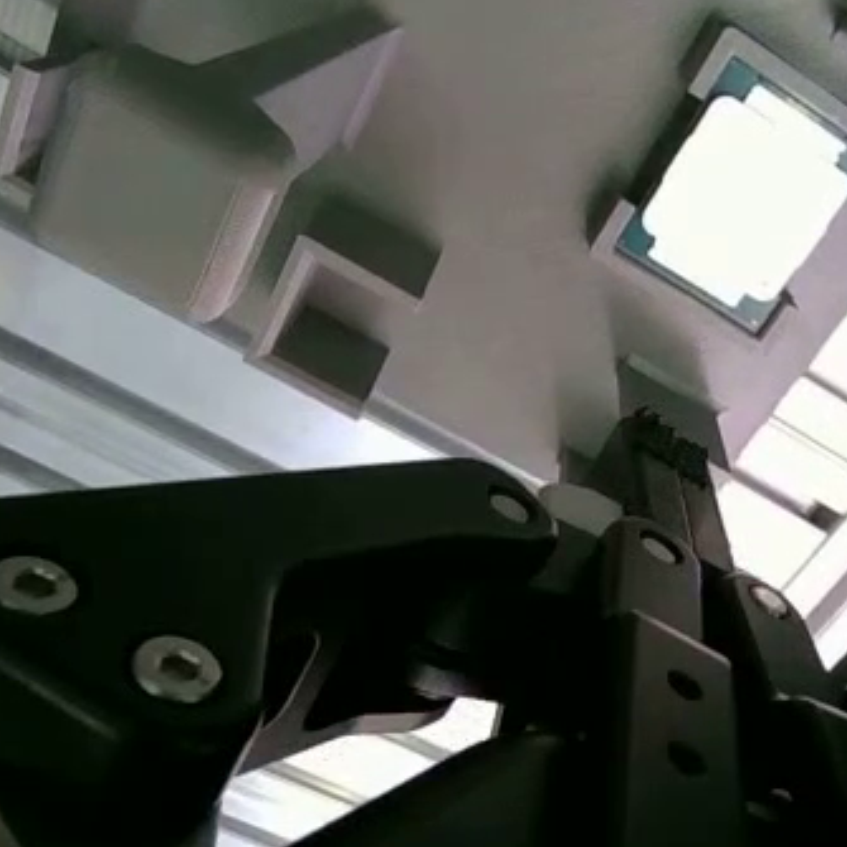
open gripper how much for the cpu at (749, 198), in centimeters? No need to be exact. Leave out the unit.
4
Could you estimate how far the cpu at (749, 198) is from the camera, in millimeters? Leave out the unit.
256
